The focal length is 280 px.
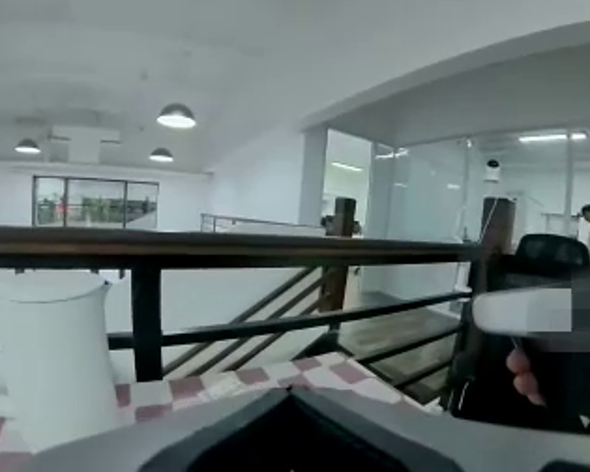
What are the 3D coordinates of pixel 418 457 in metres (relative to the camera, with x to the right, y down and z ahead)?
(0.028, 0.050, 0.051)

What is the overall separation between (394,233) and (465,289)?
3.24 metres

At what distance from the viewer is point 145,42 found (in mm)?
2997

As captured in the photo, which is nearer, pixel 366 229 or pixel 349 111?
pixel 349 111

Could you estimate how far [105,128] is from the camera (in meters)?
4.78

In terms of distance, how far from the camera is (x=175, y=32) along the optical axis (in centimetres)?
292.2

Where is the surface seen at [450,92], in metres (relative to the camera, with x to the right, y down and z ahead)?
(1.413, -1.303, 2.258)

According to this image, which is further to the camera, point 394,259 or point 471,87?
point 471,87

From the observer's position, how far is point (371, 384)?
549mm

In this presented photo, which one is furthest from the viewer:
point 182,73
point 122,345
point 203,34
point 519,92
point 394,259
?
point 182,73

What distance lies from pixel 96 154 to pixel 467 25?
19.639 feet

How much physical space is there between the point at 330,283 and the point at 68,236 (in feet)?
7.57

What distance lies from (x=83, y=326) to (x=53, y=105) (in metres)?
5.94

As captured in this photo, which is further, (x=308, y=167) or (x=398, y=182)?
(x=398, y=182)

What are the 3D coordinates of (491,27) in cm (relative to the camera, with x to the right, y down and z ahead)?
(113.4, -120.1, 123.7)

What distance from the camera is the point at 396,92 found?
212.5cm

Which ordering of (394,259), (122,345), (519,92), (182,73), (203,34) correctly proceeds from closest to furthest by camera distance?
1. (122,345)
2. (394,259)
3. (519,92)
4. (203,34)
5. (182,73)

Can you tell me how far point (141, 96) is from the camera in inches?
162.74

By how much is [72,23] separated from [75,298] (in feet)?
13.78

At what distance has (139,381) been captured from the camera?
1.717 feet

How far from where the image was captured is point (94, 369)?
0.923 feet

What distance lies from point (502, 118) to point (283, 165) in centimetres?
264.2

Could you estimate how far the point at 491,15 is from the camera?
1.22m
